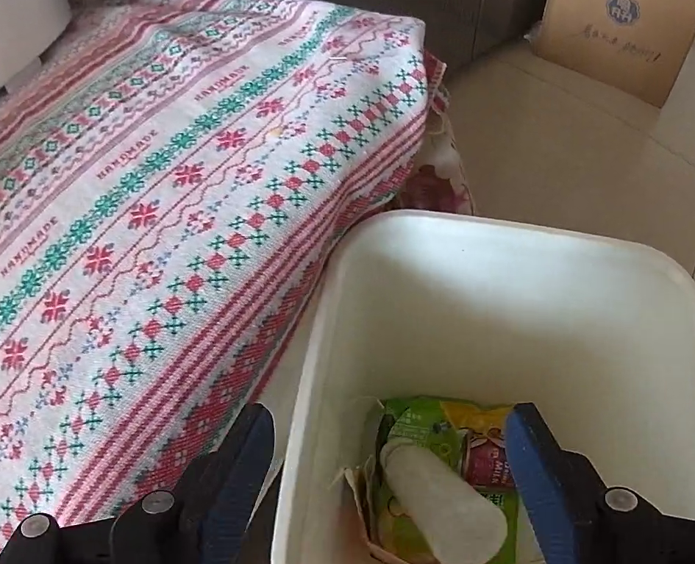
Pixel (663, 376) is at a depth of 235 mm.
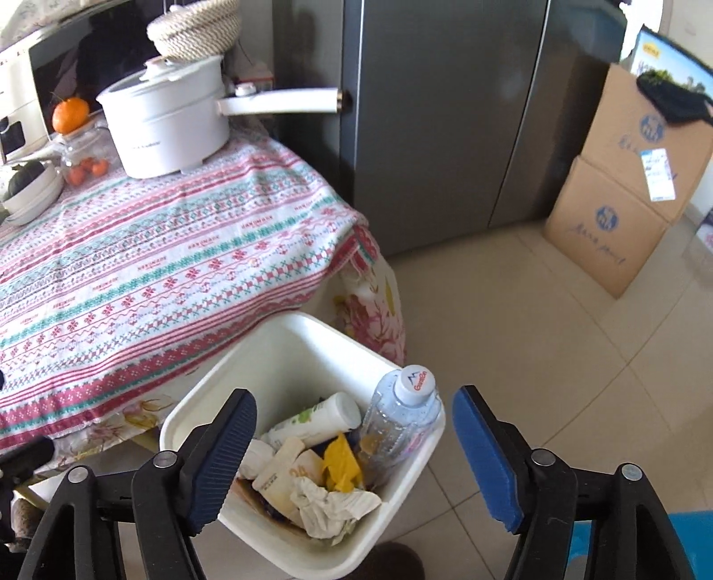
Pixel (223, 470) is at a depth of 74 mm.
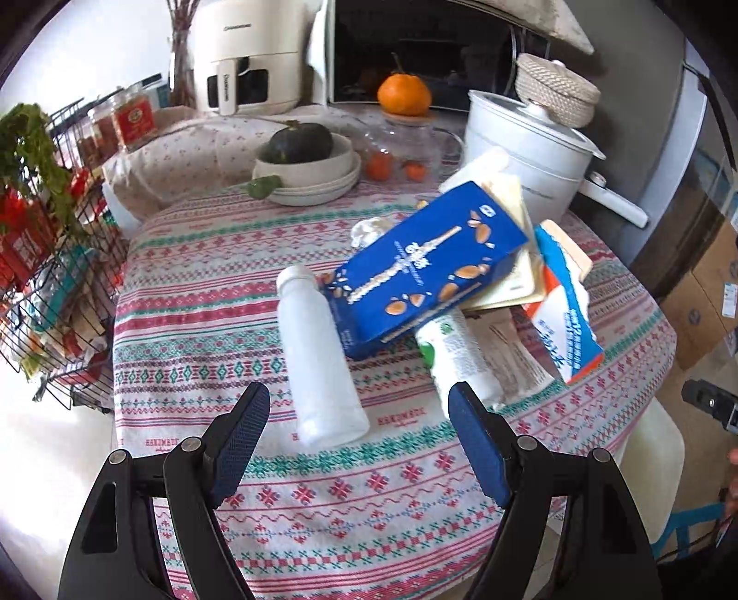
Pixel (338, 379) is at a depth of 204 mm.
